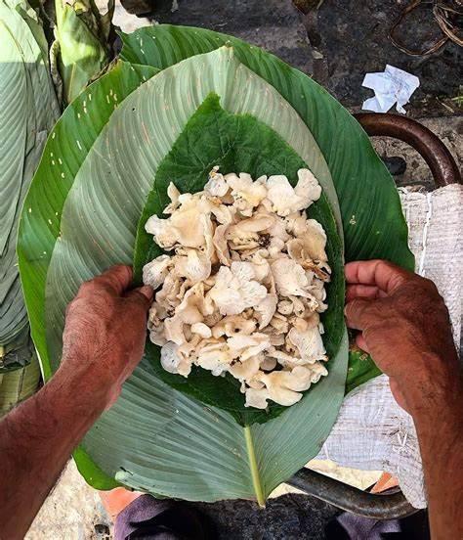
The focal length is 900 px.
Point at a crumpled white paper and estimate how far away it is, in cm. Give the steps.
Position in the image: (390, 89)
Opposite edges: (361, 106), (417, 77)
Size in pixels = √((417 - 361)² + (106 - 77)²) = 63 px
Real size ≈ 7.5 cm
Distance = focal length × real size / size in pixels = 900 × 7.5 / 63 = 107.1 cm
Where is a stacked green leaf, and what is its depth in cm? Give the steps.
Position in the image: (128, 183)
Opposite edges: (190, 496), (198, 30)
Size in pixels = √((198 - 190)² + (496 - 30)²) = 466 px
Real size ≈ 39.8 cm
Distance = focal length × real size / size in pixels = 900 × 39.8 / 466 = 76.9 cm
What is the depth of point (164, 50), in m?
0.789
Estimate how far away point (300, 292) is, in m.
0.736
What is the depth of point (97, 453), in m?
0.773
